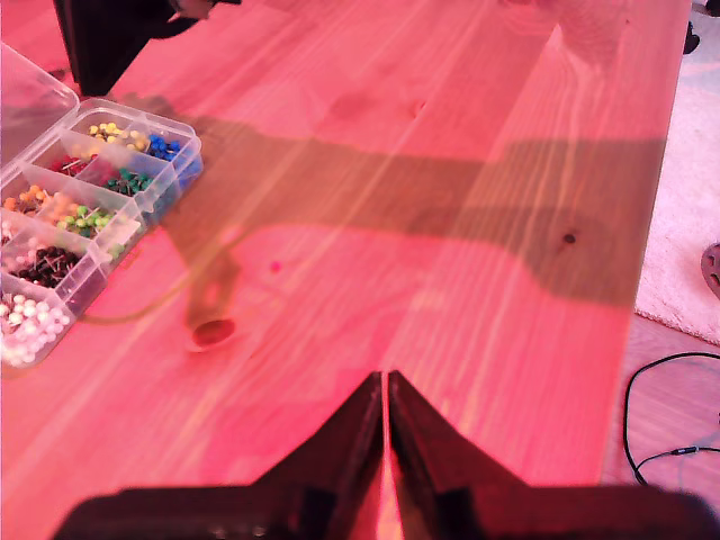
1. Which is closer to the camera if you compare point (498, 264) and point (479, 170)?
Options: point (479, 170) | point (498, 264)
point (498, 264)
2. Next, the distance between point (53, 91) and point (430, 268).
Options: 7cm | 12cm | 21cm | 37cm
21cm
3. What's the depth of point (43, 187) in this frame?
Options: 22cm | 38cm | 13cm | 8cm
22cm
